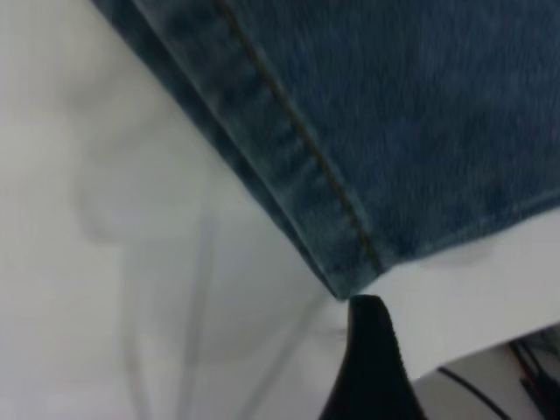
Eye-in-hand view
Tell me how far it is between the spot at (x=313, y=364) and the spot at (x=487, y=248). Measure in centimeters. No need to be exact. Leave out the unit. 8
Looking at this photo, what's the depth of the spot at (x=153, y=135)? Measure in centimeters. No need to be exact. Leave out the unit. 15
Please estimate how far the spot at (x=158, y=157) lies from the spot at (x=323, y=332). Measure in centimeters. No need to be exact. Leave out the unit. 9
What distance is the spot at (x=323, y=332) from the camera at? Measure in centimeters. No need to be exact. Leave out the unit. 19
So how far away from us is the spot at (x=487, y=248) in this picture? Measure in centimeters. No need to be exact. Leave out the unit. 19
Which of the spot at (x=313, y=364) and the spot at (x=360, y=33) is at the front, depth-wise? spot at (x=360, y=33)
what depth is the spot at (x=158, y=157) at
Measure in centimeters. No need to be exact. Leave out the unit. 15
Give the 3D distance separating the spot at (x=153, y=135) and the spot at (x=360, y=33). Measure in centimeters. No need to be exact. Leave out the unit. 6
